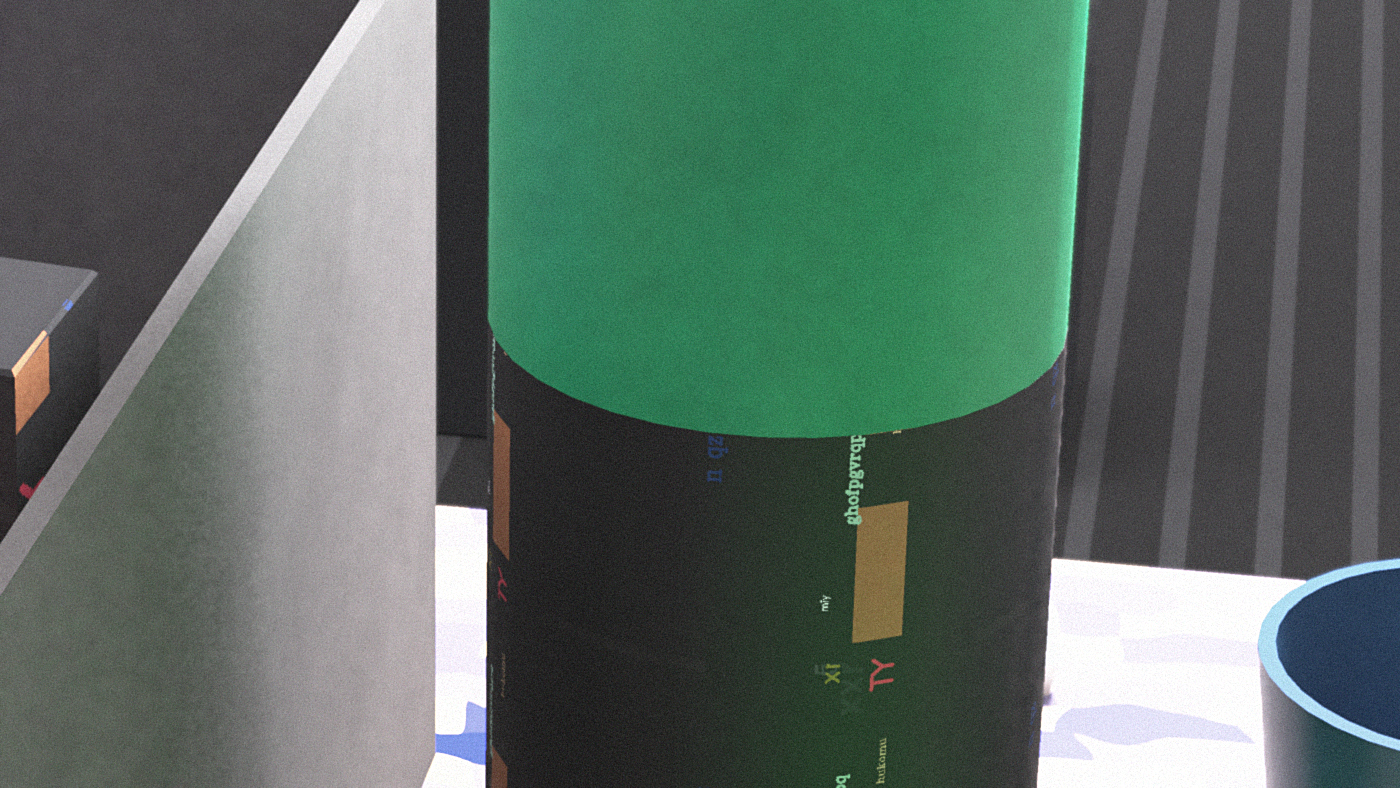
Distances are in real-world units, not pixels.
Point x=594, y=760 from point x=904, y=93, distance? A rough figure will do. about 5 inches
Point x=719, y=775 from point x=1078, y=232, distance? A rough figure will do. about 83 inches
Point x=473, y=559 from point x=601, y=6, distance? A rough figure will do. about 13 inches
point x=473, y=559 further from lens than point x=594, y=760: yes
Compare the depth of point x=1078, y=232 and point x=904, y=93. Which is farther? point x=1078, y=232
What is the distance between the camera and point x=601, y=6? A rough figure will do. about 24 inches
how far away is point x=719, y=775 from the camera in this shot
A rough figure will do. about 26 inches
